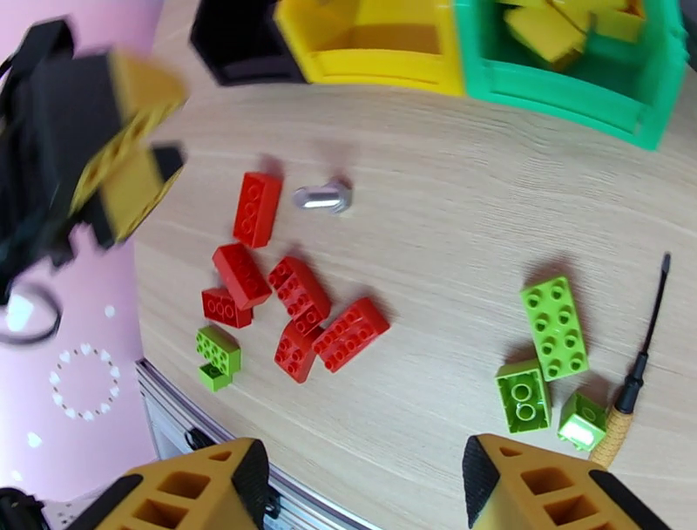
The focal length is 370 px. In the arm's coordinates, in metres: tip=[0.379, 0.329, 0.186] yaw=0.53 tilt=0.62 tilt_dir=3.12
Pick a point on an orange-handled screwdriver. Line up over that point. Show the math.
Orange-handled screwdriver: at (640, 367)
Spot straight below the gripper: (499, 308)
Error right in the image ≈ 0.109 m
Error up in the image ≈ -0.027 m
Image right, in the arm's axes = (cos(yaw), sin(yaw)) = (cos(0.53), sin(0.53)) = (0.863, 0.506)
Image up, in the arm's axes = (-sin(yaw), cos(yaw)) = (-0.506, 0.863)
Move = error right · image right + error up · image up = 0.109 · (0.863, 0.506) + (-0.027) · (-0.506, 0.863) = (0.108, 0.032) m
Goal = tip + move = (0.379, 0.329) + (0.108, 0.032) = (0.487, 0.361) m
Length of the move = √(0.108² + 0.032²) = 0.113 m
Lined up before the move (within 0.02 m)? 0.113 ≥ 0.02, so no
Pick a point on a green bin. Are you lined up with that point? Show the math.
Green bin: at (566, 86)
Spot straight below the gripper: (499, 308)
Error right in the image ≈ 0.048 m
Error up in the image ≈ 0.135 m
Image right, in the arm's axes = (cos(yaw), sin(yaw)) = (cos(0.53), sin(0.53)) = (0.863, 0.506)
Image up, in the arm's axes = (-sin(yaw), cos(yaw)) = (-0.506, 0.863)
Move = error right · image right + error up · image up = 0.048 · (0.863, 0.506) + 0.135 · (-0.506, 0.863) = (-0.027, 0.141) m
Goal = tip + move = (0.379, 0.329) + (-0.027, 0.141) = (0.352, 0.470) m
Length of the move = √((-0.027)² + 0.141²) = 0.144 m
Lined up (within 0.02 m)? 0.144 ≥ 0.02, so no
